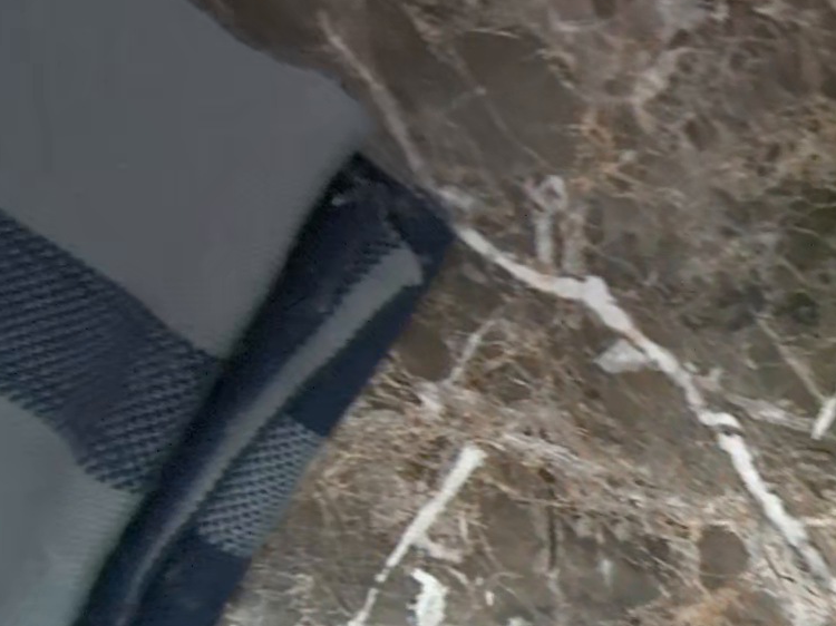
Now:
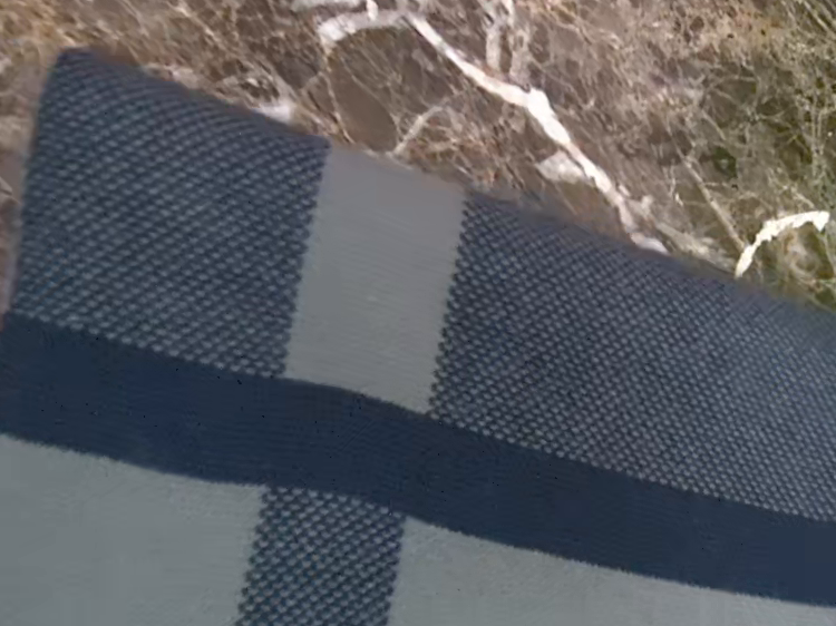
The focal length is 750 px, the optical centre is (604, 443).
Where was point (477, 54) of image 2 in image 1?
[528, 252]
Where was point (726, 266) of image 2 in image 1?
[804, 427]
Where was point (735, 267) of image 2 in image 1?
[814, 427]
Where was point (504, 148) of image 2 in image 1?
[561, 349]
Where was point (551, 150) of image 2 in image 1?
[611, 341]
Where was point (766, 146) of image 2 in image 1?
out of view
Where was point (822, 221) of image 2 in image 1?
out of view
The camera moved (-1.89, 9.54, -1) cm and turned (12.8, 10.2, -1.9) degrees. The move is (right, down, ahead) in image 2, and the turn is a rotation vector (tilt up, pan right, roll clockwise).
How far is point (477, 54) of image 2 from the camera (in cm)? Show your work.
Match in image 1: (528, 252)
Lens distortion: small, but non-square pixels can throw off triangulation
Estimated depth ≈ 20.4 cm
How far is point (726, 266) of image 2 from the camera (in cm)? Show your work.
Match in image 1: (804, 427)
Lens distortion: small, but non-square pixels can throw off triangulation
Estimated depth ≈ 22.5 cm
